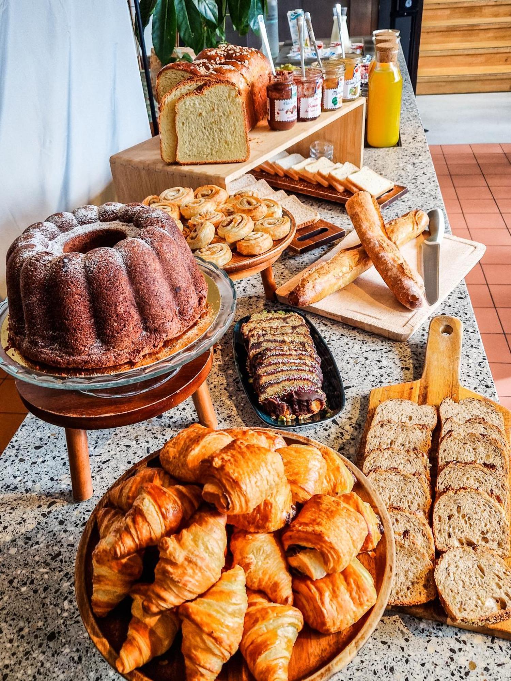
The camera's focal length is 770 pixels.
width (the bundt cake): 8.9 in
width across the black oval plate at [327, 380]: 5.9 in
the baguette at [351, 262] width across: 2.0 in
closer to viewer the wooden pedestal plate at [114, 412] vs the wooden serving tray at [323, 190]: The wooden pedestal plate
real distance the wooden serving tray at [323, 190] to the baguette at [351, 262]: 16.2 in
